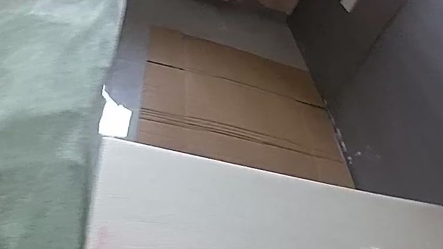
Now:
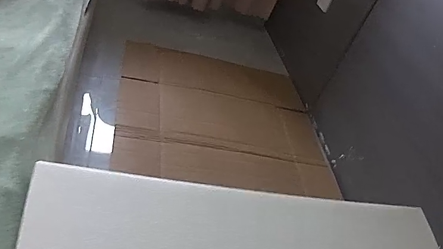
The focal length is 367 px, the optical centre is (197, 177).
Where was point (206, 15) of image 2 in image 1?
[231, 5]
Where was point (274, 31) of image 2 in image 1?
[295, 26]
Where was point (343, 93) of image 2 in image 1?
[363, 92]
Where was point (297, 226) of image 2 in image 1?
[342, 214]
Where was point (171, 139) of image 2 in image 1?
[195, 126]
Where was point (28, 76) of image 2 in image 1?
[86, 53]
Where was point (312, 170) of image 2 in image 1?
[329, 166]
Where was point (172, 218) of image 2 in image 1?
[235, 199]
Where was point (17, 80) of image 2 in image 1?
[76, 56]
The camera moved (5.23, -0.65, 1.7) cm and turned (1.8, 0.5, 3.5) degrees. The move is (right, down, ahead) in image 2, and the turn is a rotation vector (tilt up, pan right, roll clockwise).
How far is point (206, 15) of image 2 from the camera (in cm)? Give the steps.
Match in image 1: (231, 5)
Lens distortion: too large to triangulate
Depth: about 163.6 cm
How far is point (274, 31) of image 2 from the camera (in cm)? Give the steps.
Match in image 1: (295, 26)
Lens distortion: too large to triangulate
Depth: about 163.4 cm
